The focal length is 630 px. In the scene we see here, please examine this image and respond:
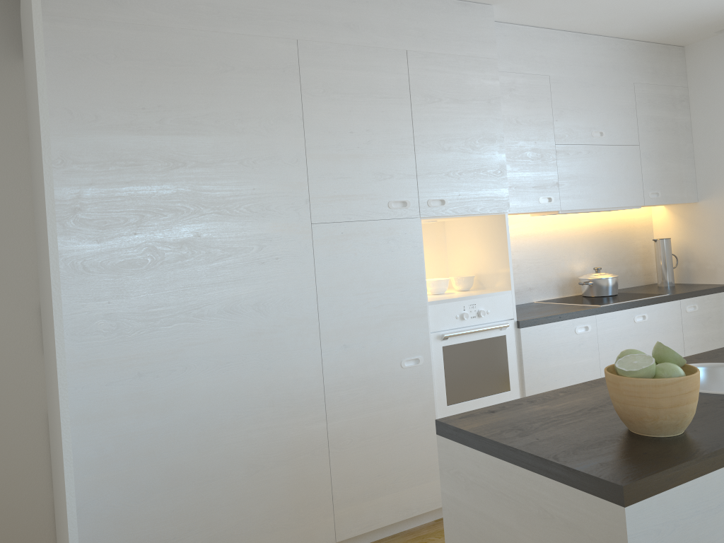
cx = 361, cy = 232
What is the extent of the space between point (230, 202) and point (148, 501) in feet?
4.06

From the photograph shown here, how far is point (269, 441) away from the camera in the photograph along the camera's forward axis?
2.71 meters

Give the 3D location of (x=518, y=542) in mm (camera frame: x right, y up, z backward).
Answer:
(358, -710, -1430)

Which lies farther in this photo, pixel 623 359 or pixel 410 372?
pixel 410 372

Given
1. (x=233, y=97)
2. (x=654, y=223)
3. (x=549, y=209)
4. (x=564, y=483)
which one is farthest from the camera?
(x=654, y=223)

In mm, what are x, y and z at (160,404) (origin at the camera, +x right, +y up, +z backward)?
(-806, -690, -2499)

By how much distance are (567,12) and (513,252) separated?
154 cm

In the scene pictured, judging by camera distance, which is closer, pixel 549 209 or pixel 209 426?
pixel 209 426

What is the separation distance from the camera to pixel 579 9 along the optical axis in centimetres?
365

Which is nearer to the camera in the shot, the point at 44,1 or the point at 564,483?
the point at 564,483

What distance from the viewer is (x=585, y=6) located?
3.60 m

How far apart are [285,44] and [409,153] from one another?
797mm

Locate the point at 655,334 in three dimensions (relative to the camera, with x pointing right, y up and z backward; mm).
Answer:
(1867, -649, -3977)

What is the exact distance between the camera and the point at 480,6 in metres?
3.42

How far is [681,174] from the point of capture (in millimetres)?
4517

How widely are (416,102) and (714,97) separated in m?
2.57

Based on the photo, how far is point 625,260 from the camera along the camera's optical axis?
4.75 m

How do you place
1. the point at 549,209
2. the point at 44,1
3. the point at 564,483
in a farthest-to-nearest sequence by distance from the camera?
the point at 549,209, the point at 44,1, the point at 564,483

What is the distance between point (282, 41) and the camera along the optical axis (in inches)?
112

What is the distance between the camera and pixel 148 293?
2.50 meters

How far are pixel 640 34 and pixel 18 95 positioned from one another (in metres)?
3.78

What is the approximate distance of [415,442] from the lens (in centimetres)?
307

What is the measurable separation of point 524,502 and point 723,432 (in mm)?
479
